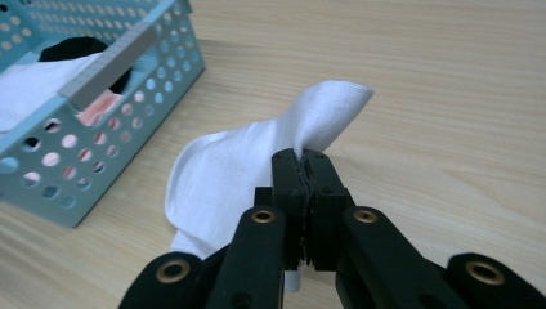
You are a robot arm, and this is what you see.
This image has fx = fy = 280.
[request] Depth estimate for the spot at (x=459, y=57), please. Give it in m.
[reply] 0.249 meters.
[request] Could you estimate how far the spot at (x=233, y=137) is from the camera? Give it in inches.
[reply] 8.1 inches.
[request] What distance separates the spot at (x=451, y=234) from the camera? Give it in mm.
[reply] 162 millimeters.
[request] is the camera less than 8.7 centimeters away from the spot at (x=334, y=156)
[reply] No.
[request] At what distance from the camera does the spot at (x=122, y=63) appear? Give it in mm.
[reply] 184 millimeters.
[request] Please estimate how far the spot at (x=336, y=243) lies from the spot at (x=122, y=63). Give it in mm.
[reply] 179 millimeters.
